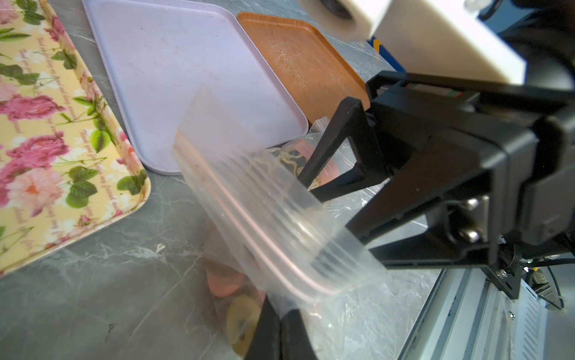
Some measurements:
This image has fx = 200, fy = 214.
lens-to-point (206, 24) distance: 0.351 m
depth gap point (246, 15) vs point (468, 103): 0.321 m
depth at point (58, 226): 0.148 m
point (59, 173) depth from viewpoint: 0.164 m
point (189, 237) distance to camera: 0.179 m
